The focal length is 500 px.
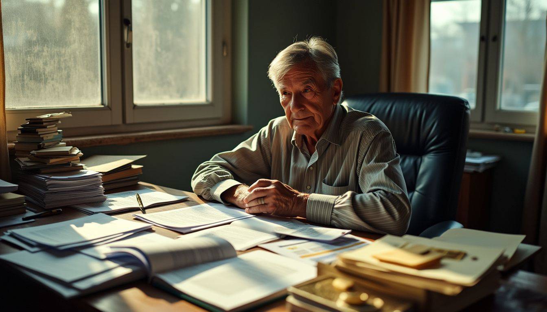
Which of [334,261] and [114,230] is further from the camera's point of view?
[114,230]

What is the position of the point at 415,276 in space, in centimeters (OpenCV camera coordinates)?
(22, 19, 77)

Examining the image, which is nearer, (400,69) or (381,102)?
(381,102)

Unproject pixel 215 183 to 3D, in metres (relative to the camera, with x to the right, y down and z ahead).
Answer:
(-0.21, 0.10, 1.79)

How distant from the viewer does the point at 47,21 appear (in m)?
2.14

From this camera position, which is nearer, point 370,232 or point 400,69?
point 370,232

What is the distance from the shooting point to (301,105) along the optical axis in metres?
1.81

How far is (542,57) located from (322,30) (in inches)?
56.4

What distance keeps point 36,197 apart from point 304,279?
108 cm

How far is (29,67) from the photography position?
2109mm

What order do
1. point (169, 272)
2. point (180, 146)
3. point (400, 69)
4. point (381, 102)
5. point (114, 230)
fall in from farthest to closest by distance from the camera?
point (400, 69) → point (180, 146) → point (381, 102) → point (114, 230) → point (169, 272)

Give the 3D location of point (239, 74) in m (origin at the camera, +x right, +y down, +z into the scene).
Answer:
(-0.20, -0.49, 2.99)

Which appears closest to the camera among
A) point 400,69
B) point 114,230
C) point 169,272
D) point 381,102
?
point 169,272

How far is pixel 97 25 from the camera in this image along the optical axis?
2320 mm

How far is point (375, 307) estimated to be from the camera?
76 cm

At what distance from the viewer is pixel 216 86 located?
291 cm

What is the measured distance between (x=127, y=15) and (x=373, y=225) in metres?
1.65

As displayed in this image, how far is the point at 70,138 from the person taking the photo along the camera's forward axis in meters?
2.15

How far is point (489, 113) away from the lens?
3176 millimetres

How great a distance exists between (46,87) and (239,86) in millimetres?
1149

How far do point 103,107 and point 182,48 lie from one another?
2.01 feet

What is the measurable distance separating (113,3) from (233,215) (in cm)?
137

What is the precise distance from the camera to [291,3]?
10.7ft
